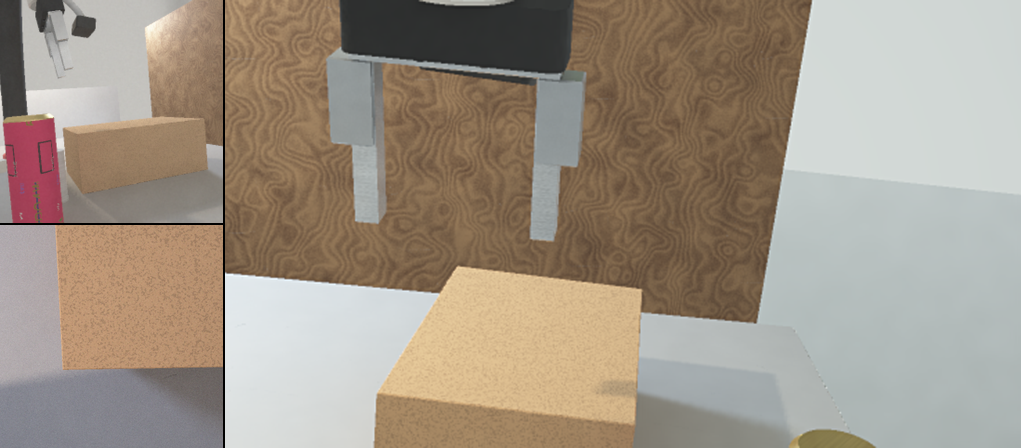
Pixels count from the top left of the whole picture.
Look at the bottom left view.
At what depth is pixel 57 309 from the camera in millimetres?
288

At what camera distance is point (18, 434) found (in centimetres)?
31.0

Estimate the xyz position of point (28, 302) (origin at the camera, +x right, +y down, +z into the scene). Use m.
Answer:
(-0.071, -0.029, 0.288)

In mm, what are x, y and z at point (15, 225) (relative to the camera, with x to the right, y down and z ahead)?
(-79, -91, 277)

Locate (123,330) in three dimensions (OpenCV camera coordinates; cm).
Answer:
(0.7, -0.4, 19.1)

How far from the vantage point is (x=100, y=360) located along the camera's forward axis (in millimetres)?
195

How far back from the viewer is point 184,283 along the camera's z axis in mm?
185

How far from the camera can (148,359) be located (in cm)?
19.3

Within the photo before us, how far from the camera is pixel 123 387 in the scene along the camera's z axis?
0.297 m

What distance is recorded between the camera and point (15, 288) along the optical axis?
0.939 ft

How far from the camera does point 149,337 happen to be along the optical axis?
0.627 ft

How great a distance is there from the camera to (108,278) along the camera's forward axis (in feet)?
0.612
